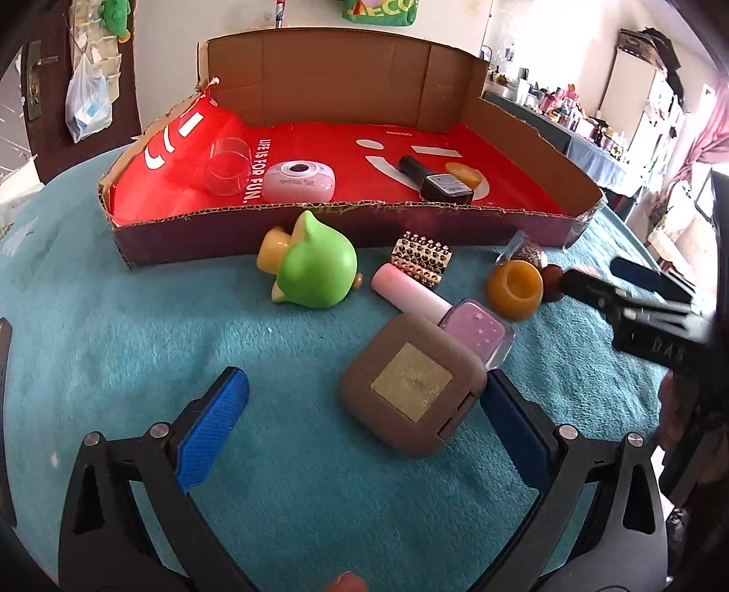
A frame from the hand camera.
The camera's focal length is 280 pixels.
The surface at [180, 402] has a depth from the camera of 9.7 centimetres.
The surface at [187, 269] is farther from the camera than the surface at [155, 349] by 3.5 centimetres.
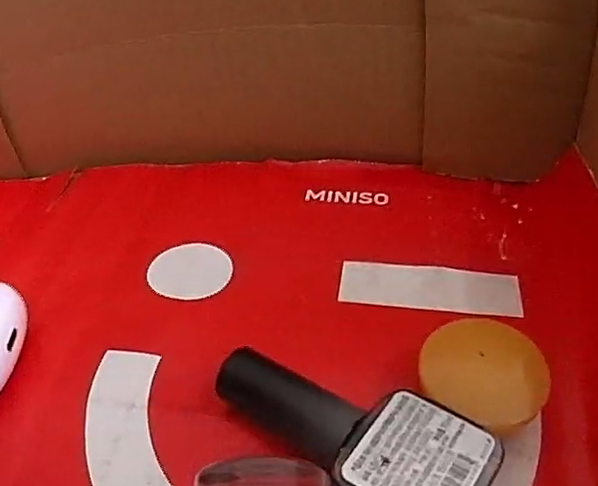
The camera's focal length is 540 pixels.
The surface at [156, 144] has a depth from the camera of 25.7 centimetres.
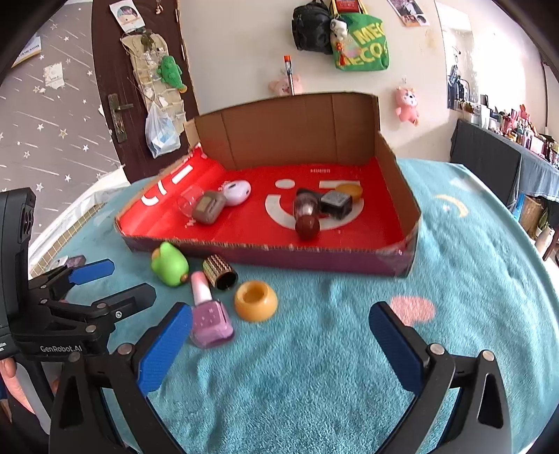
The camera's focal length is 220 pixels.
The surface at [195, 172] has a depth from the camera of 38.6 centimetres.
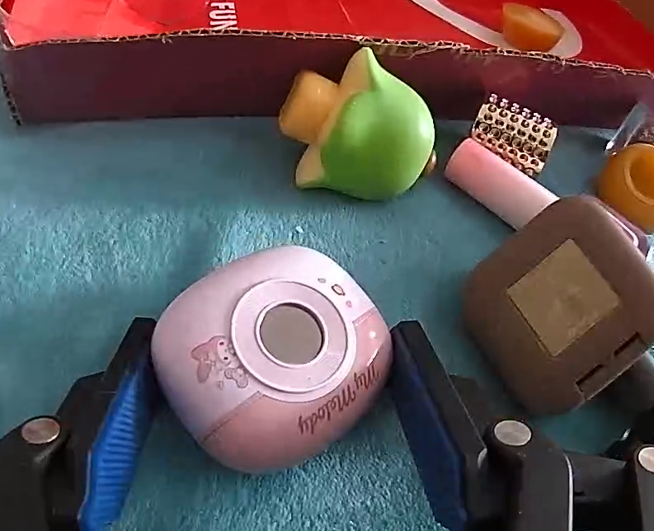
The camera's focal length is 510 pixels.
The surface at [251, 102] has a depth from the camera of 16.9 centimetres.
